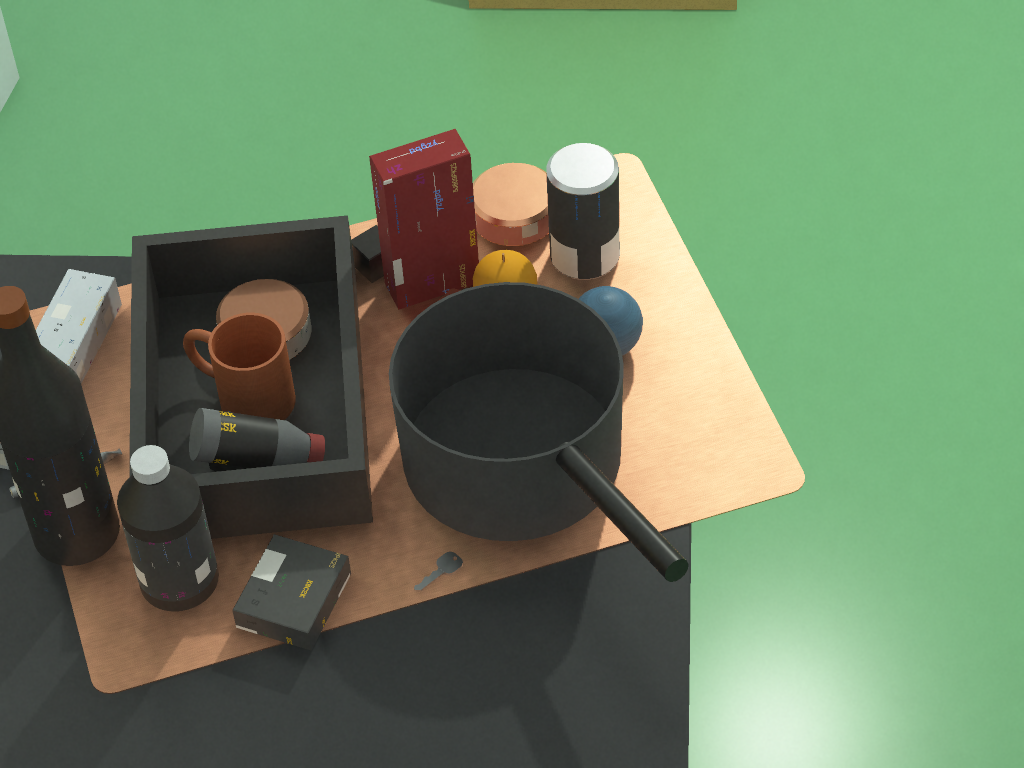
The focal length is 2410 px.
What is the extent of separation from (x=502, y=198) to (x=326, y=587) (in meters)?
0.464

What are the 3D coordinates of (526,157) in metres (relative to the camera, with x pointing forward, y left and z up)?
(3.508, -0.021, 0.329)

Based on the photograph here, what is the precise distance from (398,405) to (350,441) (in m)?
0.060

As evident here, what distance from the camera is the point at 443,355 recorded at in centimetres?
215.3

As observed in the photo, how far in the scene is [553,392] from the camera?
2178 millimetres

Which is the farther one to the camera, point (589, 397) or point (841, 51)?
point (841, 51)

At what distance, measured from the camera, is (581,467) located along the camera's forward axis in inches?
77.77

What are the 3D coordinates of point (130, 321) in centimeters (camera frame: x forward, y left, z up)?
(226.1, 35.7, 5.9)

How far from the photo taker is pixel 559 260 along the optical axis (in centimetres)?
225.9

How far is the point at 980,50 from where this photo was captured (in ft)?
11.849

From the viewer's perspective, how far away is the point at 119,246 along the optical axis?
3.428m

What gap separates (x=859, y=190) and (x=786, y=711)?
0.880 m

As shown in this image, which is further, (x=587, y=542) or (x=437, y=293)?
(x=437, y=293)

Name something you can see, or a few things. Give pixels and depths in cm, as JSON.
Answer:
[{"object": "can", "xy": [583, 210], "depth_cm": 219.3}, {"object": "bottle", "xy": [250, 441], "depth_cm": 205.8}]

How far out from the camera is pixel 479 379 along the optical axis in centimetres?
219.2

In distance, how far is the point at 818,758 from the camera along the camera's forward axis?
2.844 meters

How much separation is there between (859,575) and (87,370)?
3.831 ft

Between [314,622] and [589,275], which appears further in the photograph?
[589,275]
